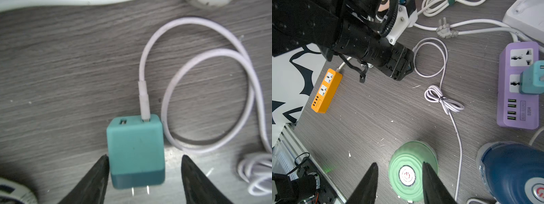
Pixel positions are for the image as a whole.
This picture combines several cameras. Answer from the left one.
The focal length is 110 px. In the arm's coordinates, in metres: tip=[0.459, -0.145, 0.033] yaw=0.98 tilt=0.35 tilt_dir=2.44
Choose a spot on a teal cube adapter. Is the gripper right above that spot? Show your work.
Teal cube adapter: pixel (135, 150)
Spot straight below the gripper: (142, 162)
Error right in the picture ~ -0.006 m
Error up in the picture ~ 0.021 m
Picture right, in the arm's axes = (cos(yaw), sin(yaw)) = (cos(0.98), sin(0.98)) = (0.557, 0.830)
Picture up, in the arm's axes = (-sin(yaw), cos(yaw)) = (-0.830, 0.557)
Move = error right * picture right + error up * picture up = -0.006 * (0.557, 0.830) + 0.021 * (-0.830, 0.557) = (-0.021, 0.007) m
Target = tip + move = (0.459, -0.145) + (-0.021, 0.007) = (0.438, -0.138) m
Distance to move = sqrt((-0.021)**2 + 0.007**2) = 0.022 m
Lined up (within 0.02 m)? 0.022 >= 0.02, so no
